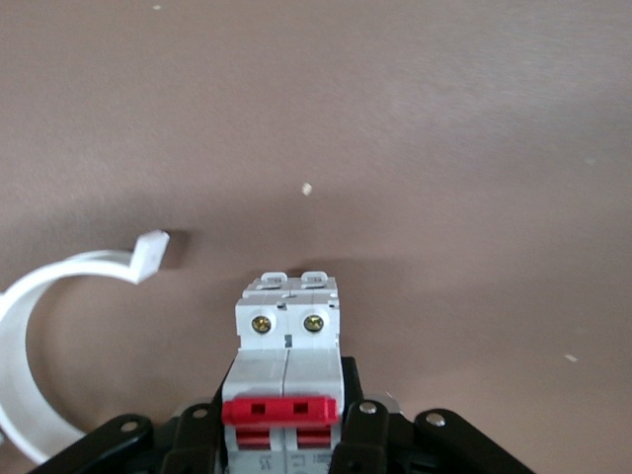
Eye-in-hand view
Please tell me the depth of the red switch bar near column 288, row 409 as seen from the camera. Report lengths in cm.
10.6 centimeters
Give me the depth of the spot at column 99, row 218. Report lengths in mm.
189 millimeters
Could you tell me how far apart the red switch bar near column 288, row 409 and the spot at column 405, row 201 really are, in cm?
11.0 centimeters
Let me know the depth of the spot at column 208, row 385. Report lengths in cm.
20.4 centimeters
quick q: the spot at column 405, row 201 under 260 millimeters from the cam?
yes
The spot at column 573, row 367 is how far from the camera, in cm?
19.2 centimeters
